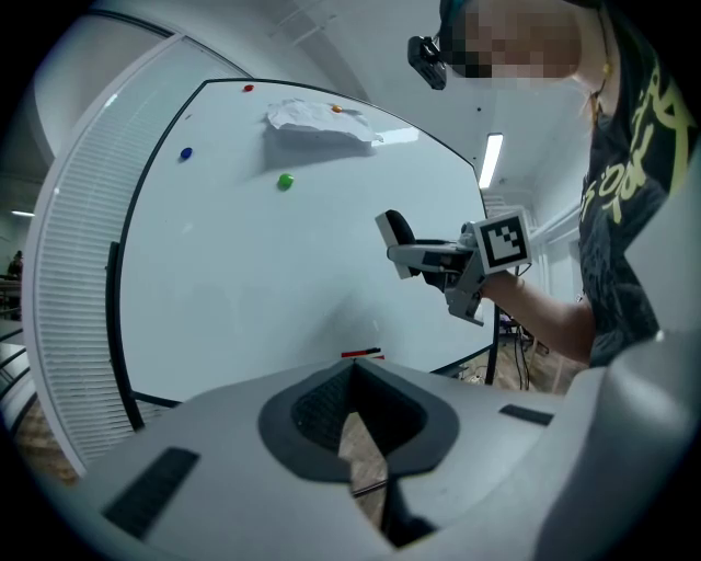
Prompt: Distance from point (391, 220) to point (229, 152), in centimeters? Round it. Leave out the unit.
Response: 36

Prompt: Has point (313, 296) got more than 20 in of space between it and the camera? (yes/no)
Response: no

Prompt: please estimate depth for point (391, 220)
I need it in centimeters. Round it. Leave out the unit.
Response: 24

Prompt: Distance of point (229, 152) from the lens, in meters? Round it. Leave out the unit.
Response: 0.25

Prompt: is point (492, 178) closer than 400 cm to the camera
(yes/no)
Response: yes

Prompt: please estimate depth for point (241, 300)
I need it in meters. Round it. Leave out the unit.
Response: 0.24

